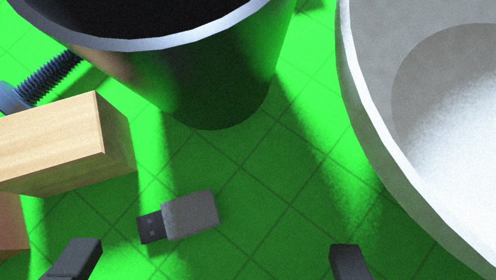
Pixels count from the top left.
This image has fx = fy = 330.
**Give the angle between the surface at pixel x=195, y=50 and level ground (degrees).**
about 82°

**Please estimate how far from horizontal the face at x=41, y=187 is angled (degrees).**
about 90°

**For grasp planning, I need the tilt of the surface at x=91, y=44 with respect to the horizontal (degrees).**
about 0°

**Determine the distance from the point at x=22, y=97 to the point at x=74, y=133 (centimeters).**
about 5cm

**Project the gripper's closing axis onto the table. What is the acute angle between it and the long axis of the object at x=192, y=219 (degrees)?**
about 19°

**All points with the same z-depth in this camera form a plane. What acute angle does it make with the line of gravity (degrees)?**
about 73°

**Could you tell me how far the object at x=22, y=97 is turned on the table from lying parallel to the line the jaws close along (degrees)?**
about 47°

